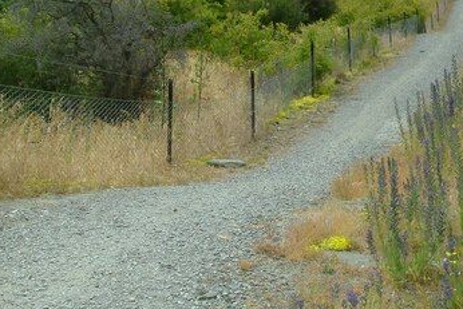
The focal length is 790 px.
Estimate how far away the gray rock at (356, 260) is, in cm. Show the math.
Endpoints: (333, 255), (375, 264)
Physical size ~ 32.8 cm
Size in pixels = sqrt((375 - 333)**2 + (264 - 255)**2) = 43 px
Depth = focal length * physical size / size in pixels = 790 * 32.8 / 43 = 602.6 cm
